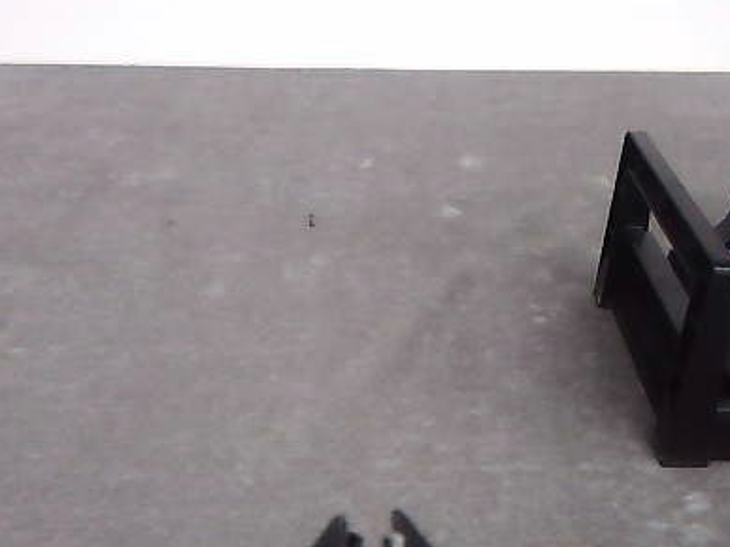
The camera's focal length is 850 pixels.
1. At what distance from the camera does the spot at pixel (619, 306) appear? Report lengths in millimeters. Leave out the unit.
385
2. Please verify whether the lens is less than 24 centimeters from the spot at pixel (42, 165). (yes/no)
No
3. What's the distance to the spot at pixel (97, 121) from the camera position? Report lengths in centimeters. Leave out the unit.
61.1
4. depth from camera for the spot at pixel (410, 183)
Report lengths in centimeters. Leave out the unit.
52.0
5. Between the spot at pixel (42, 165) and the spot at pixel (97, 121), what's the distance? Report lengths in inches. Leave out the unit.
3.3
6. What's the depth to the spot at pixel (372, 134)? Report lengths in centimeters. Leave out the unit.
59.2
